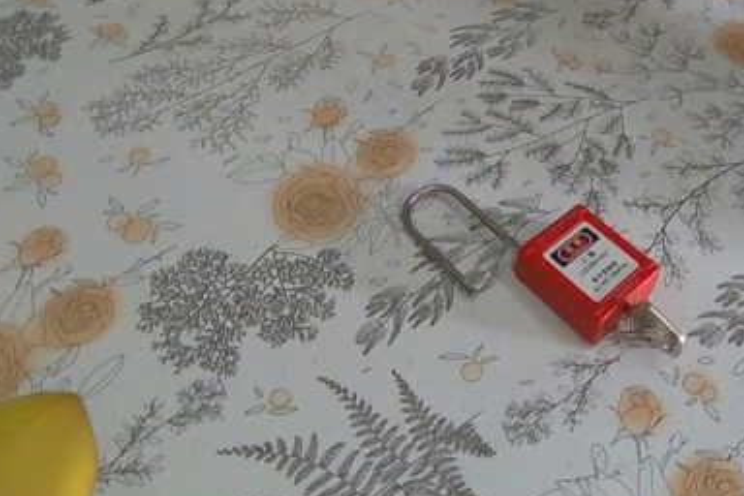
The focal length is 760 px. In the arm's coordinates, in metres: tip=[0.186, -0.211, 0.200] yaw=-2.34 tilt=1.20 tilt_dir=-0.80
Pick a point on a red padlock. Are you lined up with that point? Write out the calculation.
Red padlock: pixel (588, 272)
Spot straight below the gripper: below the image
Error right in the image ≈ 0.062 m
Error up in the image ≈ 0.131 m
Image right, in the arm's axes = (cos(yaw), sin(yaw)) = (cos(-2.34), sin(-2.34)) = (-0.696, -0.718)
Image up, in the arm's axes = (-sin(yaw), cos(yaw)) = (0.718, -0.696)
Move = error right × image right + error up × image up = 0.062 × (-0.696, -0.718) + 0.131 × (0.718, -0.696) = (0.051, -0.136) m
Target = tip + move = (0.186, -0.211) + (0.051, -0.136) = (0.237, -0.347) m
Length of the move = √(0.051² + (-0.136)²) = 0.145 m
Lined up (within 0.02 m)? 0.145 ≥ 0.02, so no
